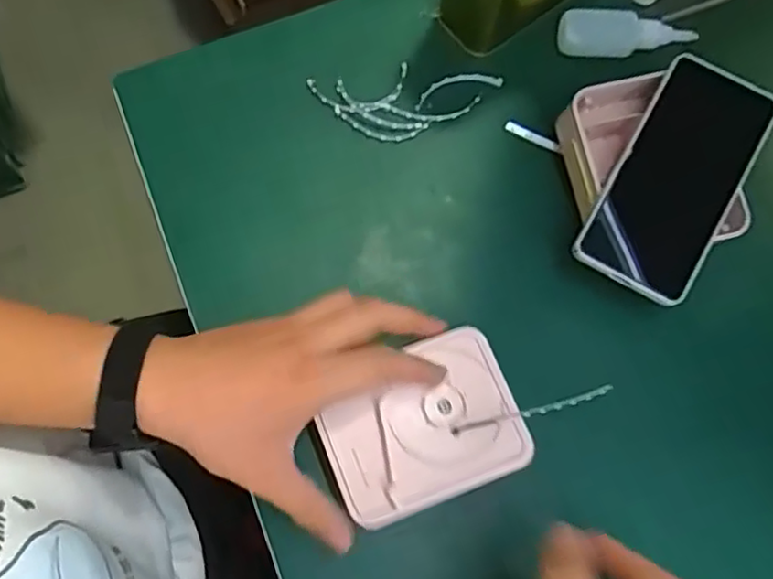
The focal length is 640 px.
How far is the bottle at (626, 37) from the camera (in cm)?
52.1
